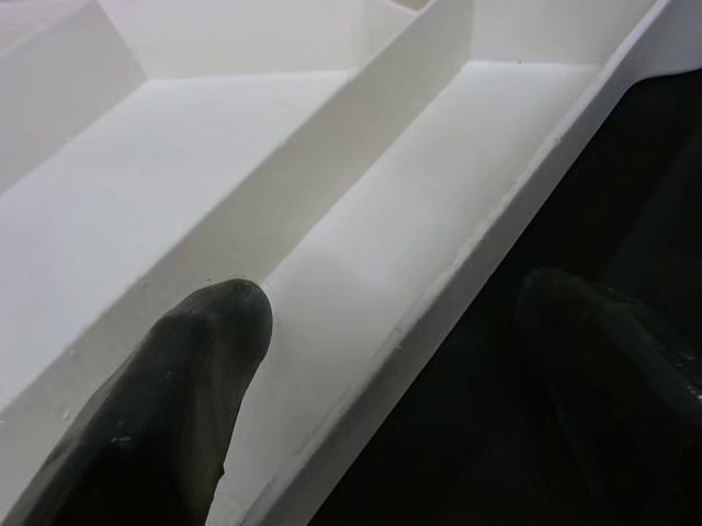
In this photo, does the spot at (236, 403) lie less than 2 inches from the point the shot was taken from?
No
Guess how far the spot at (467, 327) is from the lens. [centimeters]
Somewhere near 10.9 centimeters.
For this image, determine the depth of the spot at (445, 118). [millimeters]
About 158 millimeters from the camera.
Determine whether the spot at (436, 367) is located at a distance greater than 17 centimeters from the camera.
No
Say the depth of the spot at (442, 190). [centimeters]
I'd estimate 13.9 centimeters.
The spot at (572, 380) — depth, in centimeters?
Depth: 7.8 centimeters.
